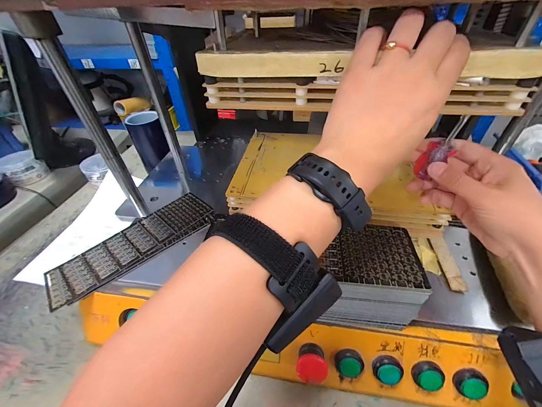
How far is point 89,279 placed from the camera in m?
0.330

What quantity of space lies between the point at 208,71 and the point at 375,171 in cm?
18.1

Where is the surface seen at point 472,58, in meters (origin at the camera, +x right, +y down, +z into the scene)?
(0.160, -0.115, 0.189)

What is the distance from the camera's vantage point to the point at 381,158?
0.552 feet

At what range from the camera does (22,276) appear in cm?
44.5

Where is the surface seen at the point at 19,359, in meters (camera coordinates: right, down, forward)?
(-0.360, 0.224, 0.341)

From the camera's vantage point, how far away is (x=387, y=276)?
231 millimetres

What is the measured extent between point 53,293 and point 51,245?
0.851ft

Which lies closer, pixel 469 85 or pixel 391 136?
pixel 391 136

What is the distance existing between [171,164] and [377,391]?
1.948 feet

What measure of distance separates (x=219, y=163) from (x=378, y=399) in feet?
1.708

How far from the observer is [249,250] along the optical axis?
132mm

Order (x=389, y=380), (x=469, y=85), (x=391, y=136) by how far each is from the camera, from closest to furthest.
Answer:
(x=391, y=136) < (x=469, y=85) < (x=389, y=380)

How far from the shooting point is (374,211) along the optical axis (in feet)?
1.033

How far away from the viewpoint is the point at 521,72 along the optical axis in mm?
192

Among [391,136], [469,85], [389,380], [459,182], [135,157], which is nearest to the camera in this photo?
[391,136]

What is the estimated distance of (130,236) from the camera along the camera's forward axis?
0.388 m

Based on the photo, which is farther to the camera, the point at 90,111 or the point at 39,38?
the point at 90,111

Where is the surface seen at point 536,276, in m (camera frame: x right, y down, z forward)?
(0.231, 0.063, 0.207)

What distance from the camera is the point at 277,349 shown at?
170mm

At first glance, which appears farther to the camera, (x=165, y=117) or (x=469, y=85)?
(x=165, y=117)

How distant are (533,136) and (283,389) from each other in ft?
2.284

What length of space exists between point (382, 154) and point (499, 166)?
0.481 feet
